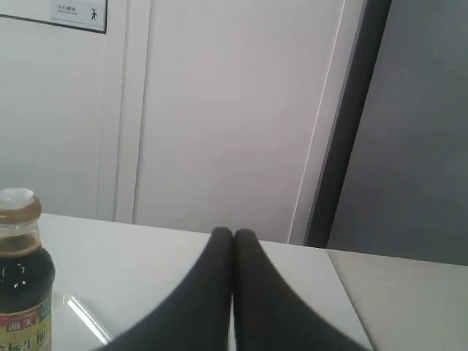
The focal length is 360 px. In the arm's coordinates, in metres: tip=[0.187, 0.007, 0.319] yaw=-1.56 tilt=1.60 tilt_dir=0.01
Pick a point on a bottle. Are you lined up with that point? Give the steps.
Bottle: at (26, 265)
Going straight down, the gripper lands: below the image
Error right in the image ≈ -0.172 m
Error up in the image ≈ 0.183 m
Image right, in the arm's axes = (cos(yaw), sin(yaw)) = (cos(-1.56), sin(-1.56)) = (0.011, -1.000)
Image up, in the arm's axes = (-sin(yaw), cos(yaw)) = (1.000, 0.011)
Move = error right * image right + error up * image up = -0.172 * (0.011, -1.000) + 0.183 * (1.000, 0.011) = (0.181, 0.174) m
Goal = tip + move = (0.187, 0.007) + (0.181, 0.174) = (0.368, 0.181) m
Distance to move = sqrt(0.181^2 + 0.174^2) = 0.251 m
Lined up (within 0.02 m)? 0.251 >= 0.02, so no
